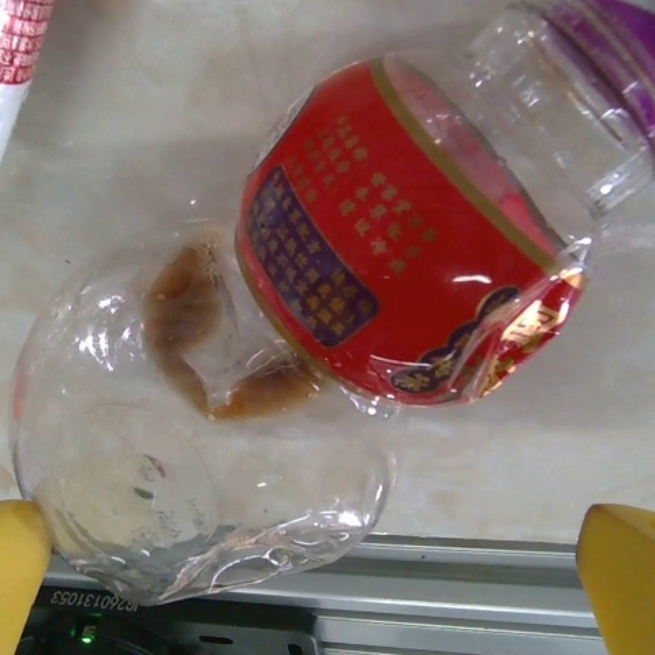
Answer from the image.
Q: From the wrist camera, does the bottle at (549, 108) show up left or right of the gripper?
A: right
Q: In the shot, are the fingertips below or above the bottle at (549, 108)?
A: below
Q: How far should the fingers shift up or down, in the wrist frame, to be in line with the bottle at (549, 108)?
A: 66 millimeters up
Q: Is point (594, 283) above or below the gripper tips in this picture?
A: above
